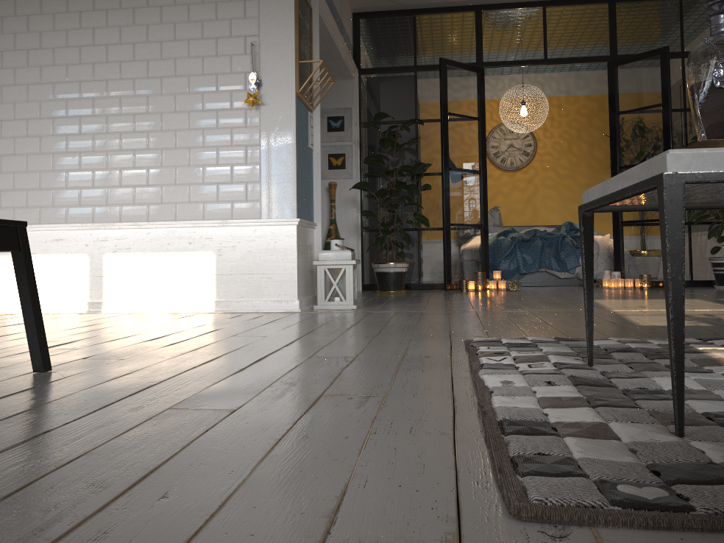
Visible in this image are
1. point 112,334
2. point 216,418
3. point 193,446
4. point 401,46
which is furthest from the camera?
point 401,46

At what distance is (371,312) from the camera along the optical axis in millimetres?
4039

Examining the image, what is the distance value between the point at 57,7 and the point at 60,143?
3.04 ft

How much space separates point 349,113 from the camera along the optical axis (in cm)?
676

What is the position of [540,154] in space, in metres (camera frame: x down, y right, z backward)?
(-1.68, 2.56, -9.25)

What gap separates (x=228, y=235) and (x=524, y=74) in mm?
6514

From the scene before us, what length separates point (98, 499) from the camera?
0.92 meters

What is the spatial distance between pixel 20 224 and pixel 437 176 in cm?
528

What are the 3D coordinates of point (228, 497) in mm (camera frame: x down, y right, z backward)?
(313, -186, -927)

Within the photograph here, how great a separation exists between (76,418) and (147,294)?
3.01 meters

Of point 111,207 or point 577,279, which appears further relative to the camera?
point 577,279

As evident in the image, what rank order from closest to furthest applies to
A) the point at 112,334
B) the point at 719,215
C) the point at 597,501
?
1. the point at 597,501
2. the point at 112,334
3. the point at 719,215

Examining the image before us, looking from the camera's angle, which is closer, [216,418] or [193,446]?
[193,446]

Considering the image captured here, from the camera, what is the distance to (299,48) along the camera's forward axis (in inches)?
168

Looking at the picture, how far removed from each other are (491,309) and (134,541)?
3.49 meters

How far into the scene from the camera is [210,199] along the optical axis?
13.8 ft

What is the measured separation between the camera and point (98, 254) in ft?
14.3

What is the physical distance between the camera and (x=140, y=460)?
1.09m

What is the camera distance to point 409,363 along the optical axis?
80.9 inches

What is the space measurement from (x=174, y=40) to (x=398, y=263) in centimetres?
284

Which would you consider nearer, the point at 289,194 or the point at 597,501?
the point at 597,501

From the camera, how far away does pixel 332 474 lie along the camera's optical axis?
3.34 ft

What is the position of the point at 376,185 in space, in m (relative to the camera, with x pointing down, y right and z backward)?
(-0.92, 0.15, -6.89)
